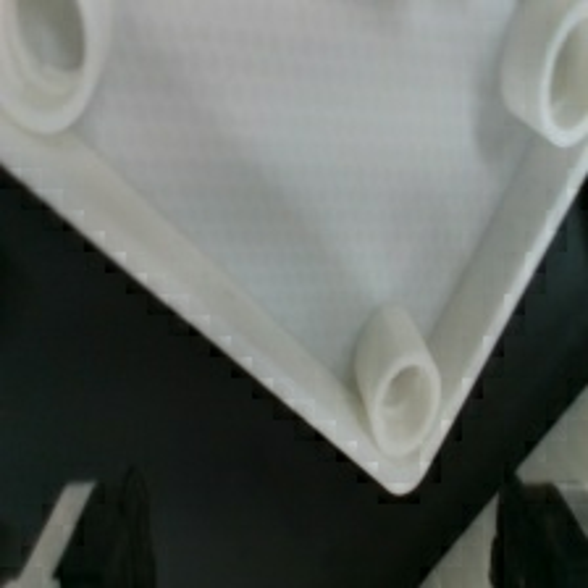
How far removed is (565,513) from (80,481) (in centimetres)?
19.7

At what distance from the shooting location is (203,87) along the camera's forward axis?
15.9cm

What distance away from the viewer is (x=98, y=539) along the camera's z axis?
70 millimetres

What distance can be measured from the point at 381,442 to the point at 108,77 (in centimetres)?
14.1

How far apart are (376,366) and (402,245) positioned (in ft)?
0.116

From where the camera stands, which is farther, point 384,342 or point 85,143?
point 384,342

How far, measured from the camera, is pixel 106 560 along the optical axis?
0.223ft

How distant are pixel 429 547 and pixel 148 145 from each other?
214mm

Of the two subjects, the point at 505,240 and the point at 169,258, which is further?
the point at 505,240

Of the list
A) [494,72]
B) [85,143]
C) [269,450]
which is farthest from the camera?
[269,450]

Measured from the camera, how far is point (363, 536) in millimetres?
249

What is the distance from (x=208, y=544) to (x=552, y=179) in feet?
0.650

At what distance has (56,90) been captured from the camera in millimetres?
136

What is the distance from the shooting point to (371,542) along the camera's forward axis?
9.88 inches

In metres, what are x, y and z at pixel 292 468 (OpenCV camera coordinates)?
(-0.003, 0.054, 0.222)

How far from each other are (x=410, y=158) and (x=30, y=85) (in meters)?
0.146

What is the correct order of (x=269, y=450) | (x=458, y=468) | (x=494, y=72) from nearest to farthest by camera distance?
1. (x=494, y=72)
2. (x=269, y=450)
3. (x=458, y=468)

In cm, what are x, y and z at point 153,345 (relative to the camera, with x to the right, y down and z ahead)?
(-6.5, 1.4, 18.5)

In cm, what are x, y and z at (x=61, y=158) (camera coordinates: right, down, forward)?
(-7.8, -2.4, 13.8)

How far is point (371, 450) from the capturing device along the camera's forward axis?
19.2 cm

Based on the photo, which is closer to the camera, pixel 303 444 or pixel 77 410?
pixel 77 410

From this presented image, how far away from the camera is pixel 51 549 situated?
6.8 cm

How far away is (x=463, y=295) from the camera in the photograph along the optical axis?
0.207 meters
